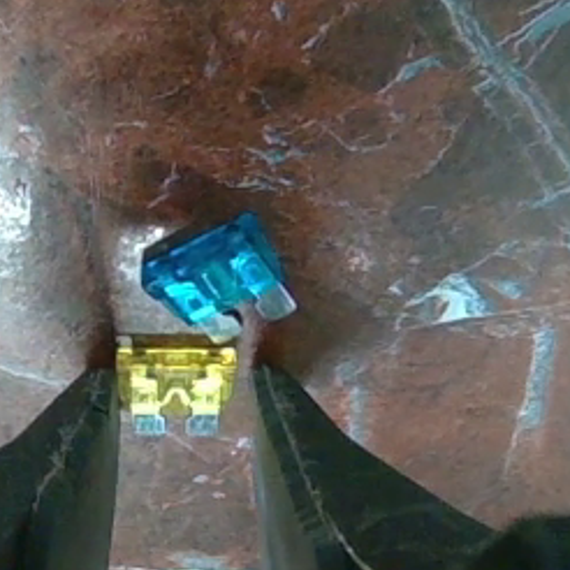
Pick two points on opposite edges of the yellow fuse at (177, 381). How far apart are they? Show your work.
Real size ≈ 1.3 cm
Edge pixels: (177, 337), (177, 418)
Size in pixels = 418 − 337 = 81 px
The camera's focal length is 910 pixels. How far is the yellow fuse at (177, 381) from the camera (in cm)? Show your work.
Distance = focal length × real size ÷ size in pixels = 910 × 1.3 ÷ 81 = 14.6 cm
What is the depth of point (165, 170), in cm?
12.5
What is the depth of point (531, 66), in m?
0.12
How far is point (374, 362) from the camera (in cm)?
14.8
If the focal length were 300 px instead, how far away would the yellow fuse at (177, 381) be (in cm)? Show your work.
Distance = focal length × real size ÷ size in pixels = 300 × 1.3 ÷ 81 = 4.8 cm
